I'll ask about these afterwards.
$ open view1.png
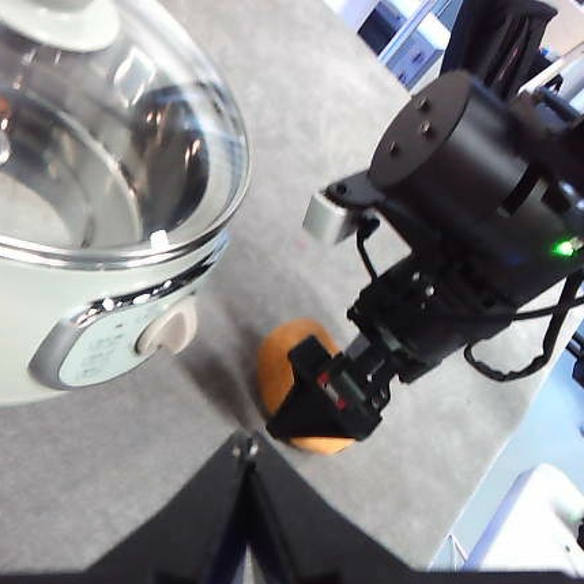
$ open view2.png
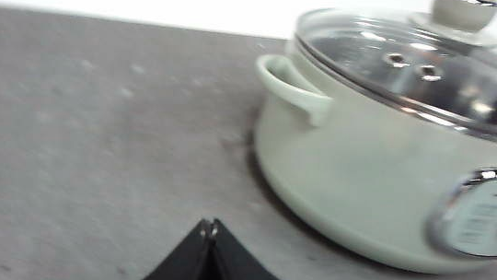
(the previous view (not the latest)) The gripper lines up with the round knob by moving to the left.
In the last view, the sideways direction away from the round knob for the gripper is left.
